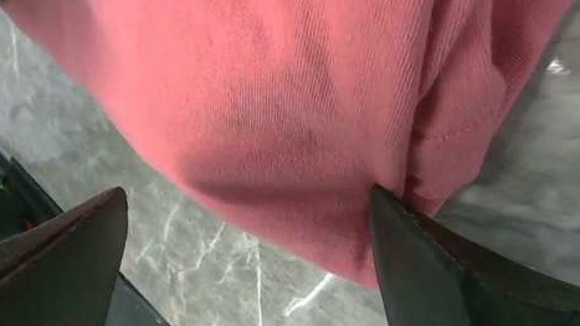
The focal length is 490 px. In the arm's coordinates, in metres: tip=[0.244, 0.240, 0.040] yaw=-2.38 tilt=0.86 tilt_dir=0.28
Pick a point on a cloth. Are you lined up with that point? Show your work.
Cloth: pixel (306, 25)
Where the gripper would land, going straight down: (271, 187)
Gap right in the picture ≈ 0.009 m
Gap up in the picture ≈ 0.053 m
Picture right, in the arm's axes = (cos(yaw), sin(yaw)) = (cos(-2.38), sin(-2.38)) = (-0.724, -0.690)
Picture up, in the arm's axes = (-sin(yaw), cos(yaw)) = (0.690, -0.724)
Move = gap right * picture right + gap up * picture up = 0.009 * (-0.724, -0.690) + 0.053 * (0.690, -0.724) = (0.030, -0.045) m
Goal = tip + move = (0.244, 0.240) + (0.030, -0.045) = (0.274, 0.195) m
Distance to move = sqrt(0.030^2 + (-0.045)^2) = 0.054 m
Lined up (within 0.02 m)? 0.054 >= 0.02, so no
